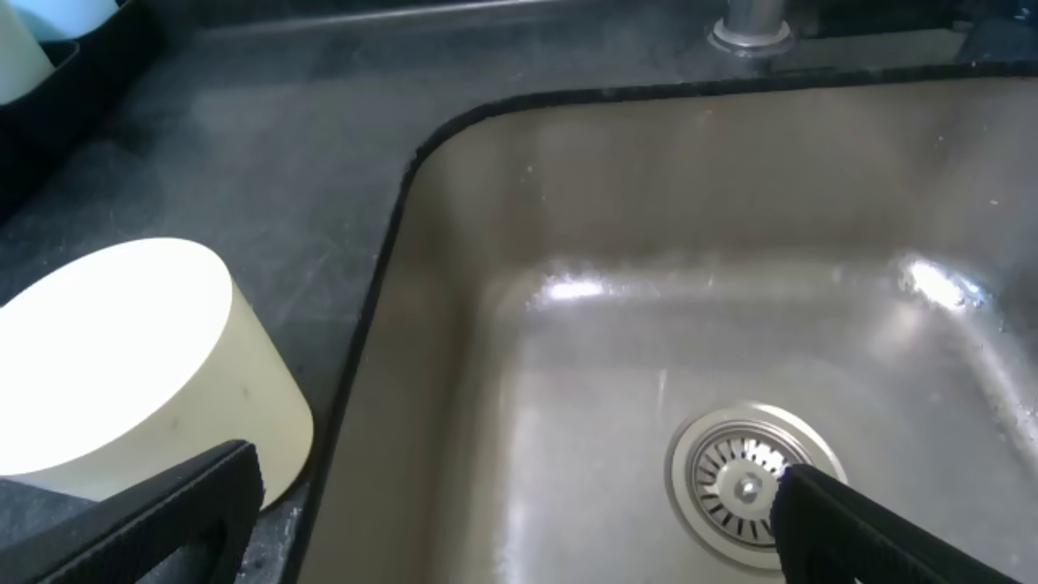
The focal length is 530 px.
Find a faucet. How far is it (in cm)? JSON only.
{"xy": [751, 33], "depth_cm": 36.1}
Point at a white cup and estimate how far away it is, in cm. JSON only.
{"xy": [146, 375], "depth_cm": 13.9}
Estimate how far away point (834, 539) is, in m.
0.080
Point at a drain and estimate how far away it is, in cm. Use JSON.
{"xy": [740, 445], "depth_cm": 38.6}
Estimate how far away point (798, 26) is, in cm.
37.5
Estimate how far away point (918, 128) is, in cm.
36.1
